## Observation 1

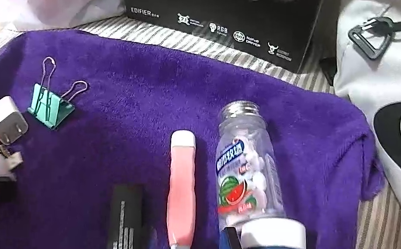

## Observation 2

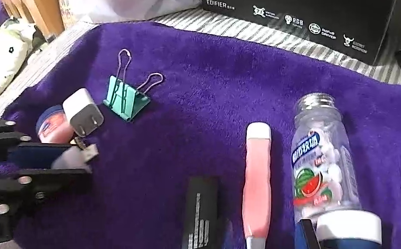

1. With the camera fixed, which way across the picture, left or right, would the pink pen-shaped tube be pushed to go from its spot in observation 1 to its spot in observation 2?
right
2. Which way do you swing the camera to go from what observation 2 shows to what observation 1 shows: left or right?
right
